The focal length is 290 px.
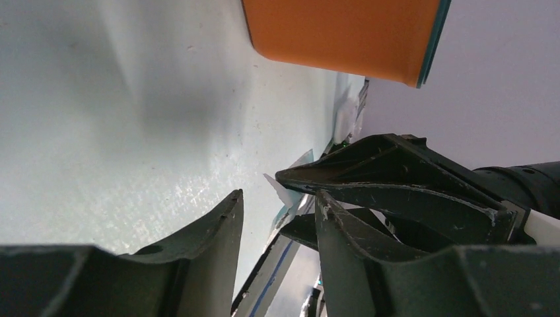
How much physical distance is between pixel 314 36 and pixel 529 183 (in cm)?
16.1

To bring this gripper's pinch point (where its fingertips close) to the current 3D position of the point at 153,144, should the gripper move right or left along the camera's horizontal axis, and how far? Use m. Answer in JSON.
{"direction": "left", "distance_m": 0.071}

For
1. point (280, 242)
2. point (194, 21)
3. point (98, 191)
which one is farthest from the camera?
point (280, 242)

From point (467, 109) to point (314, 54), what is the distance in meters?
0.724

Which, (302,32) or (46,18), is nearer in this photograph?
(46,18)

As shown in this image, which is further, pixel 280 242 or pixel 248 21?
pixel 280 242

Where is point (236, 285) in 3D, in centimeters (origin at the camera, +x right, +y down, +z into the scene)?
(-5.2, 14.6, 32.6)

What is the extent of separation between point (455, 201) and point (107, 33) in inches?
6.75

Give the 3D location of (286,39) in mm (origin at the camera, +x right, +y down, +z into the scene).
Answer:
(4, -86, 204)

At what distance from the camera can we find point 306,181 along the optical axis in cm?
17.7

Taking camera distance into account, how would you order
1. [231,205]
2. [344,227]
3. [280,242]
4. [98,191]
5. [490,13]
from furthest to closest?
[490,13] > [280,242] > [98,191] > [231,205] > [344,227]

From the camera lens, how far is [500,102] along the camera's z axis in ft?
2.314

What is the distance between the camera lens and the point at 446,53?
697 millimetres

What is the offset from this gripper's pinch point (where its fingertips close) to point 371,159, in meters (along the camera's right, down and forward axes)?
(0.059, -0.019, 0.033)

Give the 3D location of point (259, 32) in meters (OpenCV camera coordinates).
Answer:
(-0.017, -0.094, 0.211)

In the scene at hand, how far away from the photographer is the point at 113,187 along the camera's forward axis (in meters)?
0.145

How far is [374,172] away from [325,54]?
88mm

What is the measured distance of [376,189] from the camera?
0.511 ft

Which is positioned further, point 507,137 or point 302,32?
point 507,137

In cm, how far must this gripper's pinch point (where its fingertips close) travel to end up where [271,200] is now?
20.9

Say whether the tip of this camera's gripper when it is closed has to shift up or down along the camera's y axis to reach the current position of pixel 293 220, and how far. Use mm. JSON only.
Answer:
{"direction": "down", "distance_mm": 26}

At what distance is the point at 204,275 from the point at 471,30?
0.804m

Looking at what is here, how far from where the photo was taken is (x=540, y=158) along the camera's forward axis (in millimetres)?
740

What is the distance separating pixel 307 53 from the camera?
0.205 meters

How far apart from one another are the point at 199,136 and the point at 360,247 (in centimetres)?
15.1

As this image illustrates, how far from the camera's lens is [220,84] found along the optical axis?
20.4 cm

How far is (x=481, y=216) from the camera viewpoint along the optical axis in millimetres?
121
